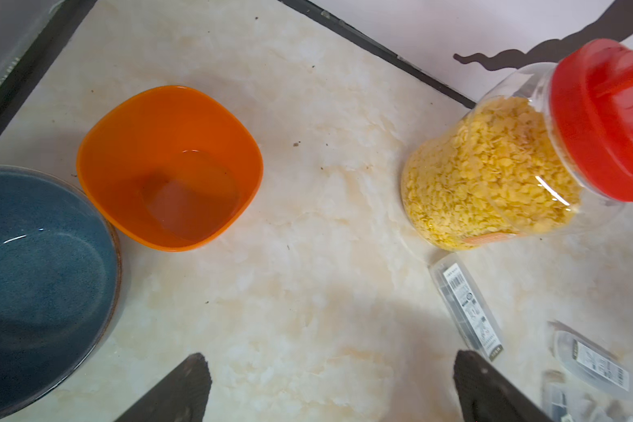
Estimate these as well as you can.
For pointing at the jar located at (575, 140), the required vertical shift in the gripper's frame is up.
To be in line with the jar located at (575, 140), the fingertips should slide 16cm to the right.
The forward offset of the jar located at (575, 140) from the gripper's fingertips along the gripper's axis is 12cm.
